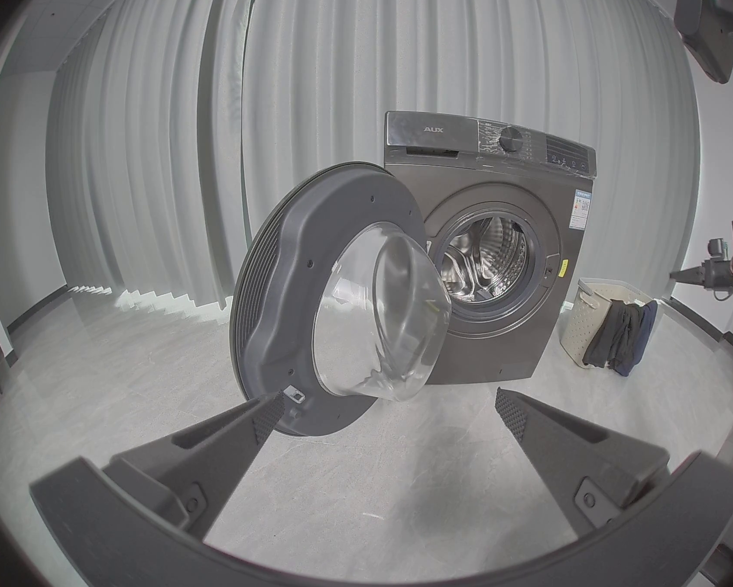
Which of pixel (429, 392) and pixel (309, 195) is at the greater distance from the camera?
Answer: pixel (429, 392)
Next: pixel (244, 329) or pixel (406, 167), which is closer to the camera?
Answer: pixel (244, 329)
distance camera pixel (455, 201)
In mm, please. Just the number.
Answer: 490
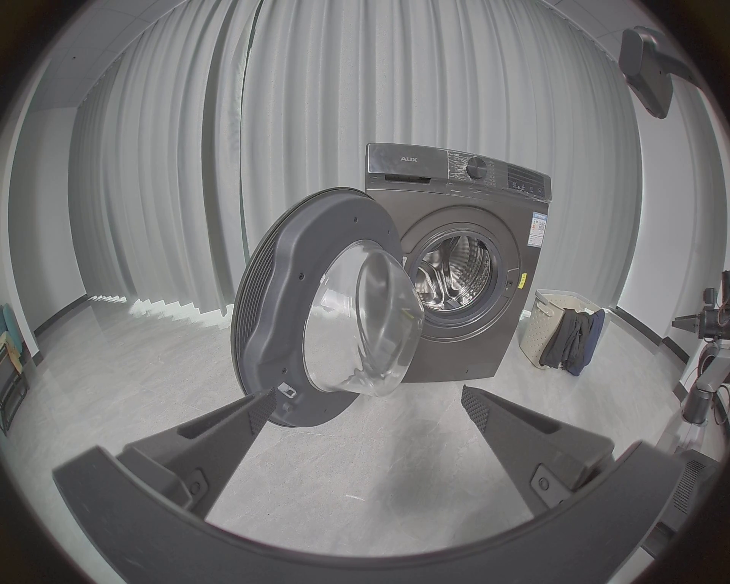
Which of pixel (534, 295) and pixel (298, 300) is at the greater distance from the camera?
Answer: pixel (534, 295)
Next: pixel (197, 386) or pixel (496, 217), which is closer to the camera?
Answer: pixel (496, 217)
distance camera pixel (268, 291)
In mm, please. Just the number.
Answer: 213
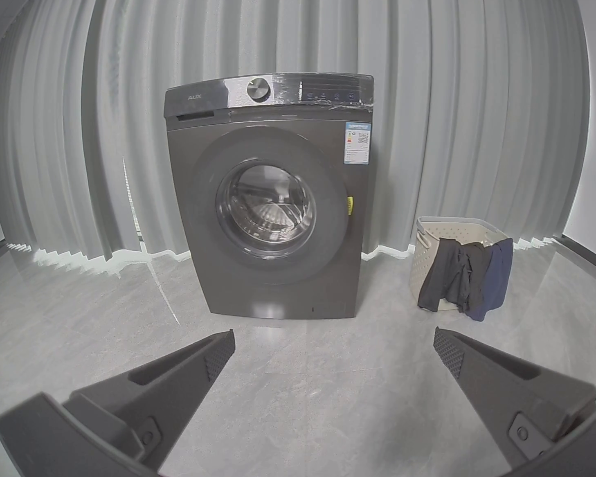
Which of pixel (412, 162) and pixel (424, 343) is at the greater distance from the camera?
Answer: pixel (412, 162)
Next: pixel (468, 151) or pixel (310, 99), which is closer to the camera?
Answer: pixel (310, 99)
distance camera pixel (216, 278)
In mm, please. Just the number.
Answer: 757
